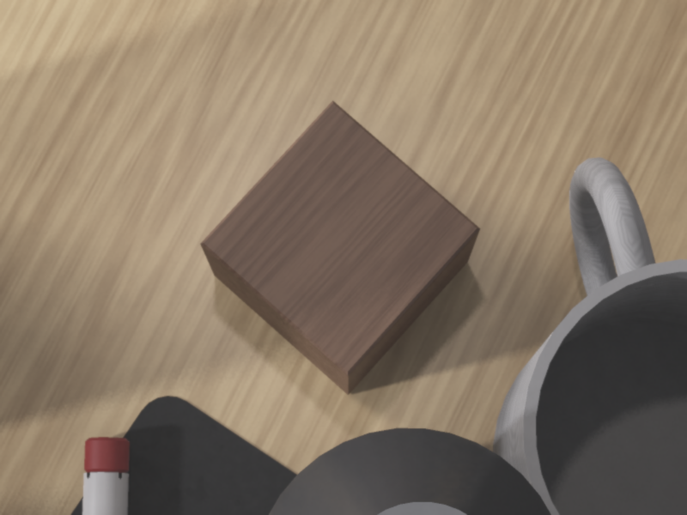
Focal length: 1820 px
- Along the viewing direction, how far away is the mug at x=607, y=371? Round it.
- approx. 53 centimetres
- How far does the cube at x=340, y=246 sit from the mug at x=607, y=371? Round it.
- approx. 10 centimetres
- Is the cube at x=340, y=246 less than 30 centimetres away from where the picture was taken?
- no
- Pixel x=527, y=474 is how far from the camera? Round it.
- approx. 44 centimetres
